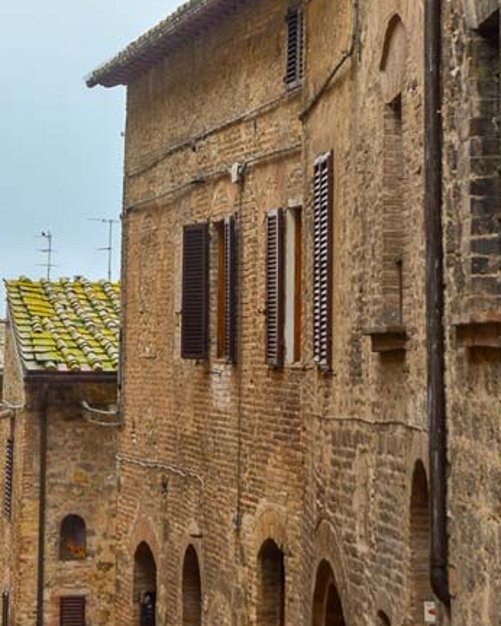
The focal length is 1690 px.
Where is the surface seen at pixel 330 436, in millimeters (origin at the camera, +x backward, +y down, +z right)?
(-13234, 954, 618)

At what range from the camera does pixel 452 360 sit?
9174 millimetres

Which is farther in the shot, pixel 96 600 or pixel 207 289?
pixel 96 600

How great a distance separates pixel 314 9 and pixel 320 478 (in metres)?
3.99

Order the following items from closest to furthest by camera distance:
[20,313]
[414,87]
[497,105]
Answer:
[497,105], [414,87], [20,313]

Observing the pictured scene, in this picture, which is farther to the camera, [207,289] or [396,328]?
[207,289]

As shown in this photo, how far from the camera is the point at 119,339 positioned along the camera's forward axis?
23.1m

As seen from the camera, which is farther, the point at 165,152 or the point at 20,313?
the point at 20,313

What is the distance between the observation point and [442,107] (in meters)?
9.32

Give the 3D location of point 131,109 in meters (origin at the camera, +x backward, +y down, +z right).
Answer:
(-22.68, -2.74, -1.61)

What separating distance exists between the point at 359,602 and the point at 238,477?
190 inches

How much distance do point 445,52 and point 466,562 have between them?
2745 millimetres

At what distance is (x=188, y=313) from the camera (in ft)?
61.4

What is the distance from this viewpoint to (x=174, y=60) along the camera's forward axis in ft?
66.4

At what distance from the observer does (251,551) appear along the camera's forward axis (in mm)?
16193

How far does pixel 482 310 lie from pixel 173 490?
11.6 meters

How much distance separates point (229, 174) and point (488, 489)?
377 inches

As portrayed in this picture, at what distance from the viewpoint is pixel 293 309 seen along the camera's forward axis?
15.0 metres

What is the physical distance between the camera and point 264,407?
1597cm

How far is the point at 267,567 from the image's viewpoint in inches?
628

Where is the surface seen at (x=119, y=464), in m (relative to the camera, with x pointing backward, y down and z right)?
(-22.33, 1.99, -1.72)

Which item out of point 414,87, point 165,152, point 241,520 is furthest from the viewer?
point 165,152

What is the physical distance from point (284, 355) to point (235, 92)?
3645 mm
